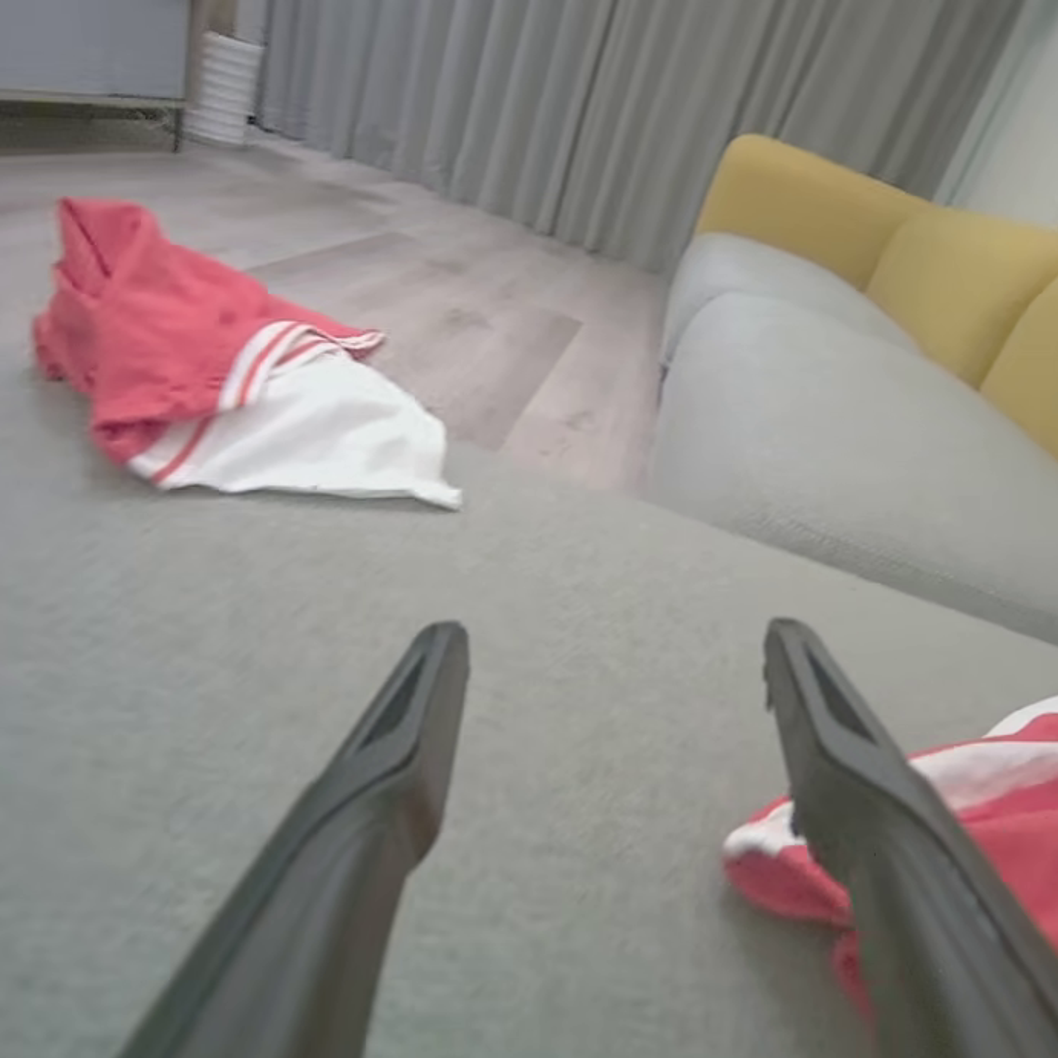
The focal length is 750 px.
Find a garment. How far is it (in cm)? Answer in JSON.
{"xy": [239, 403], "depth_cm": 31.2}
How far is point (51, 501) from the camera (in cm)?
26.7
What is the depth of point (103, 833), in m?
0.173
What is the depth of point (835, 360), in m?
1.051
